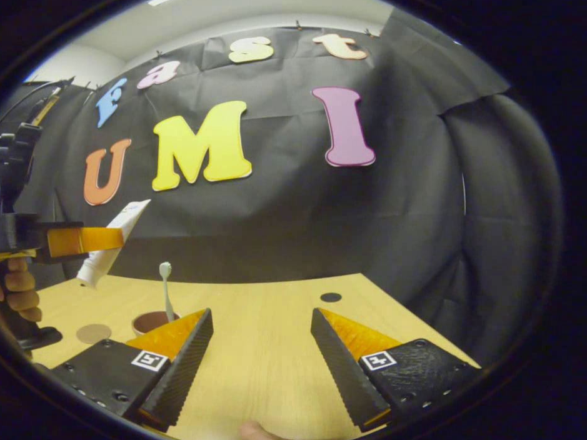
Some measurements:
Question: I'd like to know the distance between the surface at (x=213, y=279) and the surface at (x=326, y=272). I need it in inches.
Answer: 14.0 in

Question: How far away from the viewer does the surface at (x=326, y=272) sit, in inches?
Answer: 23.0 in

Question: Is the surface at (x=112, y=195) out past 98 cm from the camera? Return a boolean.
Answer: false

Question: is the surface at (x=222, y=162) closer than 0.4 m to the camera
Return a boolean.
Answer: false

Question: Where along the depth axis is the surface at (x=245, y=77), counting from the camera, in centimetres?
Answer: 54.7 cm

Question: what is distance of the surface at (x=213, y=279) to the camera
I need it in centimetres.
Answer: 56.8 cm

